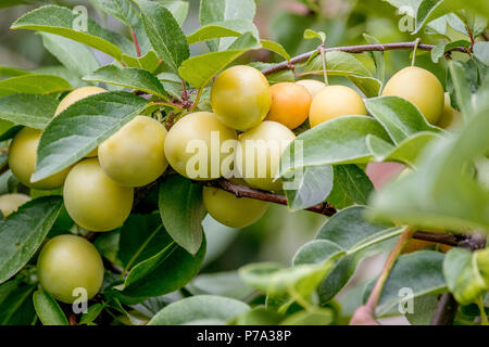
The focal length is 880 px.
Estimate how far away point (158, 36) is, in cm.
35.3
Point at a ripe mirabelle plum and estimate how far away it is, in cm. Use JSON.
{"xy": [96, 197], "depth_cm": 36.3}
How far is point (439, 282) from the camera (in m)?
0.313
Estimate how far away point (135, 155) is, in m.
0.347
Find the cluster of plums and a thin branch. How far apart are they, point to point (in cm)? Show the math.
Cluster of plums: at (163, 146), depth ≈ 35.4 cm
Thin branch: at (355, 51), depth ≈ 38.2 cm
Offset across the image ≈ 9.2 cm
Depth offset = 38.2 - 35.4 = 2.8 cm
Straight-line distance = √(offset across the image² + depth offset²) = √(9.2² + 2.8²) = 9.6 cm
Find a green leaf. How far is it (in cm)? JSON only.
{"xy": [71, 29], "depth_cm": 35.9}
